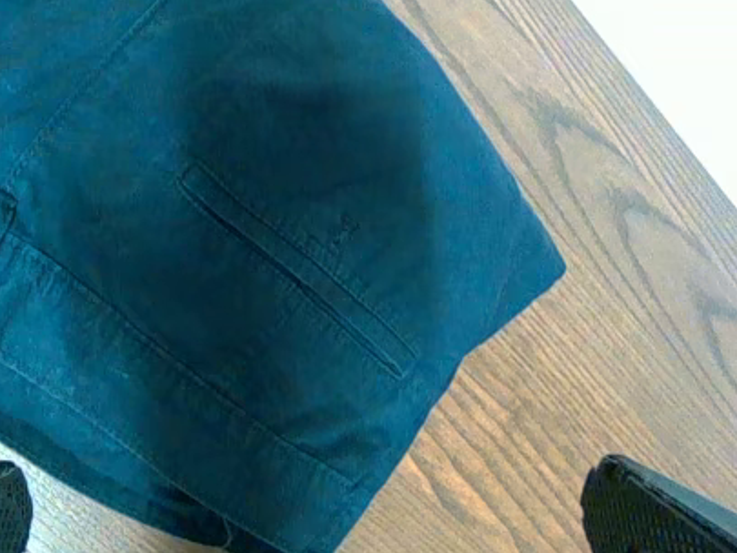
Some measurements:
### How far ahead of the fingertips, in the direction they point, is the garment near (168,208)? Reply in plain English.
Around 14.9 centimetres forward.

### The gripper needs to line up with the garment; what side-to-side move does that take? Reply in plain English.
It comes to 5.4 centimetres left.

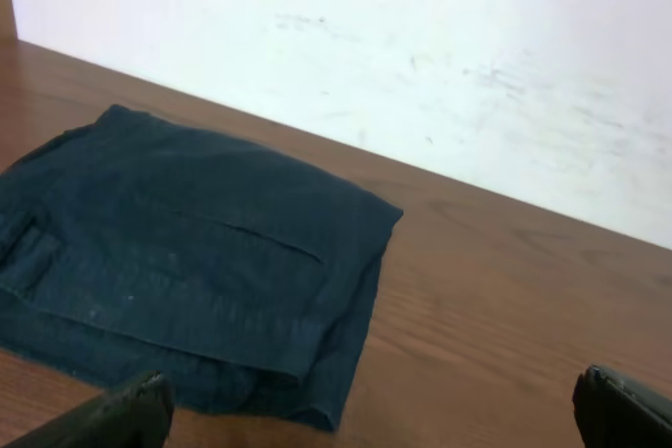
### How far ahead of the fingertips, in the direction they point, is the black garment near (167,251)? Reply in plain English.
Around 16.8 centimetres forward.

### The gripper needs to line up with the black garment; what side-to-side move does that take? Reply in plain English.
It comes to 13.0 centimetres left.

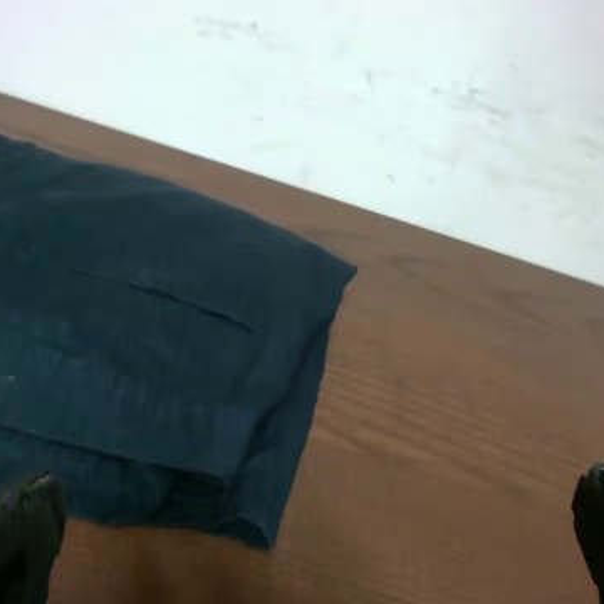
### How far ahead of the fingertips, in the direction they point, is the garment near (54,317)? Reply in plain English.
Around 16.9 centimetres forward.

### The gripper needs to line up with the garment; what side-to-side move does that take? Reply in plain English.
It comes to 13.2 centimetres left.

